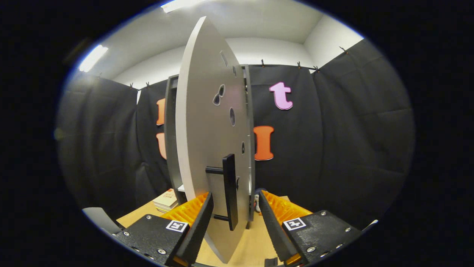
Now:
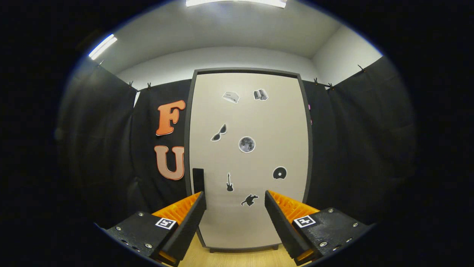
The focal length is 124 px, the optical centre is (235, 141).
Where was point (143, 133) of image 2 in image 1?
[146, 124]
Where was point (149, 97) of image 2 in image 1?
[148, 94]
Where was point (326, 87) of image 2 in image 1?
[311, 70]
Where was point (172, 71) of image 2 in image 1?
[166, 69]
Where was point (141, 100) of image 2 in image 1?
[142, 97]
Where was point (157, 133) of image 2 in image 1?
[157, 123]
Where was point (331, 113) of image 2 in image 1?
[315, 95]
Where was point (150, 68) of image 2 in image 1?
[147, 68]
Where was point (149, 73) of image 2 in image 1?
[147, 72]
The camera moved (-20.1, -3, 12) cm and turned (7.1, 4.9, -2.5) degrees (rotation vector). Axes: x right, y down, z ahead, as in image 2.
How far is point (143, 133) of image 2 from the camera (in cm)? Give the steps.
Match in image 1: (146, 124)
Lens distortion: too large to triangulate
Depth: about 84.1 cm
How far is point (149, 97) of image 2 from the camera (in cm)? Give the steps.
Match in image 1: (148, 94)
Lens distortion: too large to triangulate
Depth: about 89.4 cm
